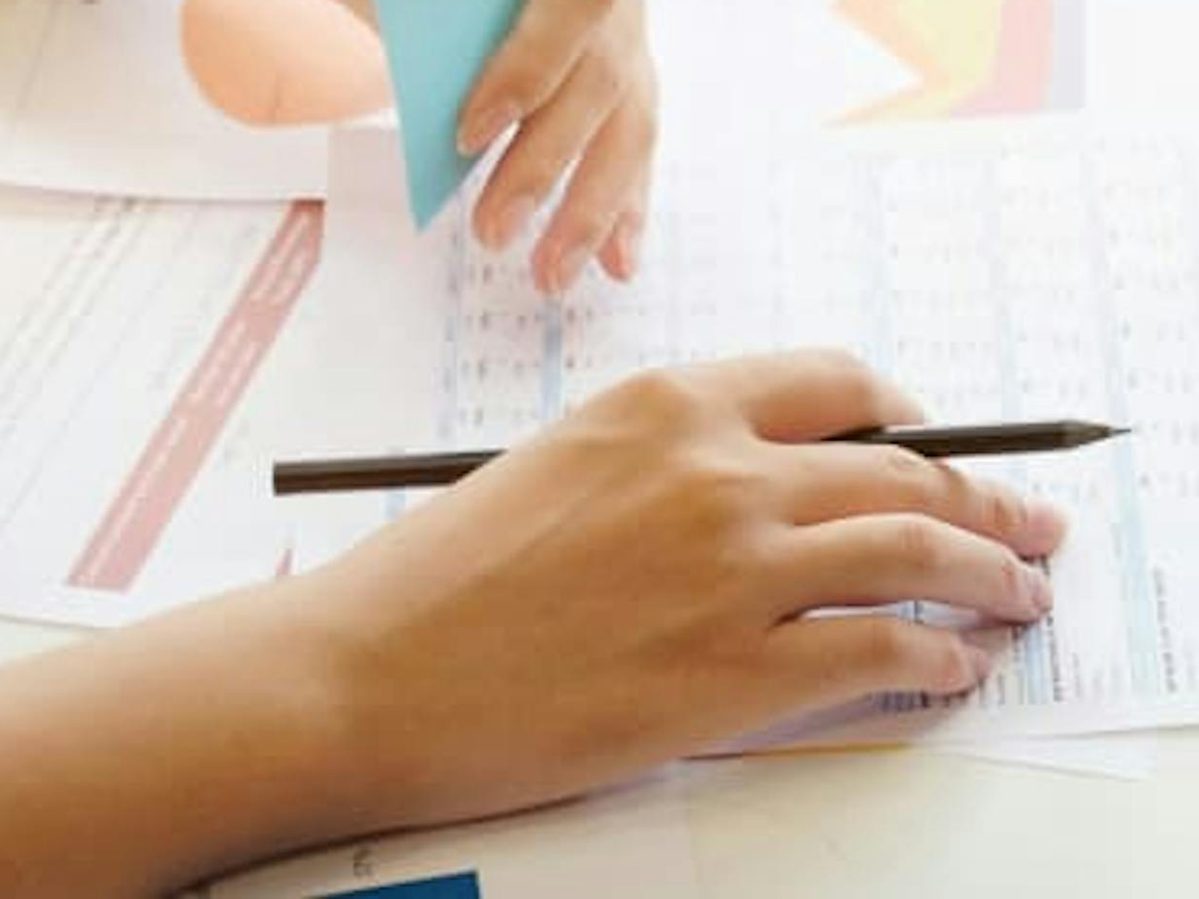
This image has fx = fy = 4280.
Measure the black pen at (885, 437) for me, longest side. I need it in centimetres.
17.7 centimetres

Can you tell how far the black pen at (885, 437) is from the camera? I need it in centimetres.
89.2 centimetres

